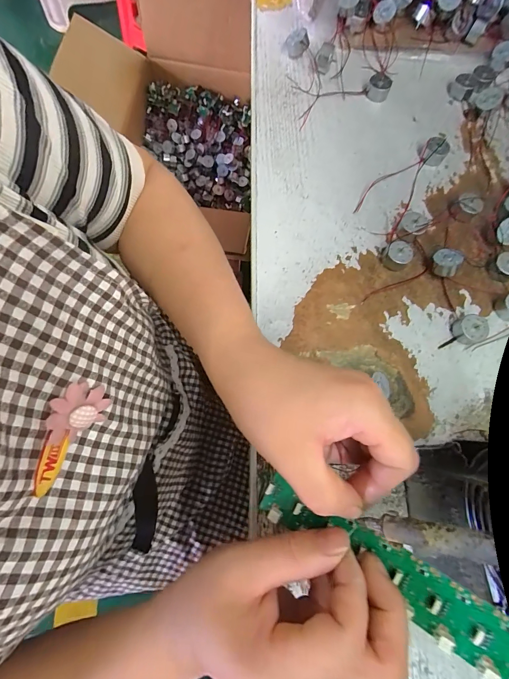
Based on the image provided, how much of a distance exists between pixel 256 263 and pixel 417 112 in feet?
0.809

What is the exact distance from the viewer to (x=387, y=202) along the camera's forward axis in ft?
1.019

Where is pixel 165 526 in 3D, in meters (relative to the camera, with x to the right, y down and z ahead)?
(-0.111, 0.233, 0.397)

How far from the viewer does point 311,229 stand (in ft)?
1.000

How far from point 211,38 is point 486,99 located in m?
0.547

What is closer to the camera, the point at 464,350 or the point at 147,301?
the point at 147,301

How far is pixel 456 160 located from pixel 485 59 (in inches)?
5.29

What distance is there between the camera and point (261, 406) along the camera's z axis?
0.160m

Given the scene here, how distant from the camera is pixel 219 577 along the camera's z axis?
0.165 metres

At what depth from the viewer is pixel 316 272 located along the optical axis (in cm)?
29.1

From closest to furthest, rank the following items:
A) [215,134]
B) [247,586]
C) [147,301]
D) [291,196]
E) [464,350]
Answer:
[247,586]
[147,301]
[464,350]
[291,196]
[215,134]

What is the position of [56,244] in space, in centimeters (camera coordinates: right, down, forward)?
(-10.1, -4.9, 16.3)

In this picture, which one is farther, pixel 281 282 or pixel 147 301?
pixel 281 282

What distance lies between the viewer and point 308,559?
161 millimetres

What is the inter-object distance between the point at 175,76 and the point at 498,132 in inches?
26.18

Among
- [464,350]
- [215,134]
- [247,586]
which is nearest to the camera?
[247,586]

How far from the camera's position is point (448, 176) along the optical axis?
12.66 inches

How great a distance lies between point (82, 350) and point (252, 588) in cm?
15.4

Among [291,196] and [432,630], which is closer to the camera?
[432,630]

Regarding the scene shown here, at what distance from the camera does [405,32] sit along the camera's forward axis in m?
0.359

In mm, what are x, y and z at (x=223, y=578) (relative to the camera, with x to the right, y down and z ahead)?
(-16, 123, 164)

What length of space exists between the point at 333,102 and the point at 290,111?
49 mm

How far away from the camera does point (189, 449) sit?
0.382m
